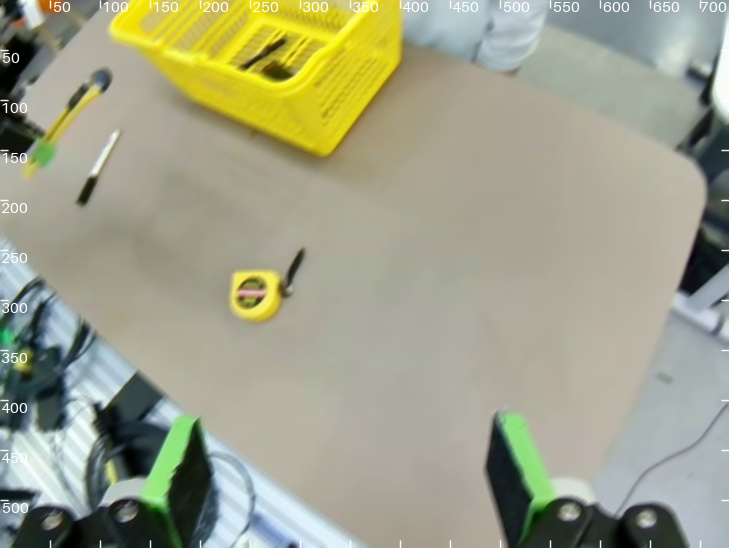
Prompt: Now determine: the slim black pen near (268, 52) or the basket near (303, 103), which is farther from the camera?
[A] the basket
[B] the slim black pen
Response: B

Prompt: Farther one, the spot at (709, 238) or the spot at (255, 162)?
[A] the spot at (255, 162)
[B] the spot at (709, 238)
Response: B

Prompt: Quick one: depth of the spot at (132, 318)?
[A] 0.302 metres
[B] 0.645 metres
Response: B

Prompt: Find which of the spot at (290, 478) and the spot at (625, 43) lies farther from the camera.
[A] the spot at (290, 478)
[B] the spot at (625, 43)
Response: B

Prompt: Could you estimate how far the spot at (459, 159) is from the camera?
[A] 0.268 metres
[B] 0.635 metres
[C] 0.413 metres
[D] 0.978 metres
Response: B

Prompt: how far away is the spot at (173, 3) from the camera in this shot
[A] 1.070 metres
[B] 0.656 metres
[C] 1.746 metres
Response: B

